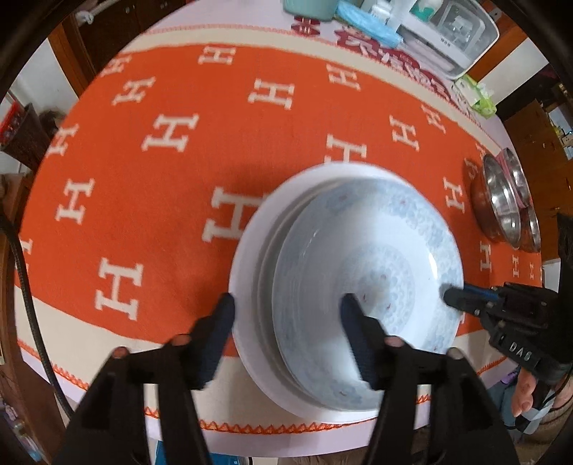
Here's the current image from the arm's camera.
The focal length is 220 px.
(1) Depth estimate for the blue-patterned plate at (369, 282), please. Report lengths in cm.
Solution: 16.2cm, roughly.
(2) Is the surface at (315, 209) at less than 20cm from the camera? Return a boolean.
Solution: True
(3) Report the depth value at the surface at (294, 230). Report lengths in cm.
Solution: The surface at (294, 230) sits about 13.3cm away.
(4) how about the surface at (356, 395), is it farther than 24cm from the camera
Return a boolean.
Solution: False
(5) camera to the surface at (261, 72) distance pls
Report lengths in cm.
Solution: Somewhere near 20.7cm.
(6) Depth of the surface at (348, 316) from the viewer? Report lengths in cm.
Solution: I'd estimate 10.1cm.
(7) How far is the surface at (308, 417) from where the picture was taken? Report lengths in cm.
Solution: Approximately 12.8cm.
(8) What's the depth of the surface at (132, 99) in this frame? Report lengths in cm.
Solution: 16.8cm from the camera.
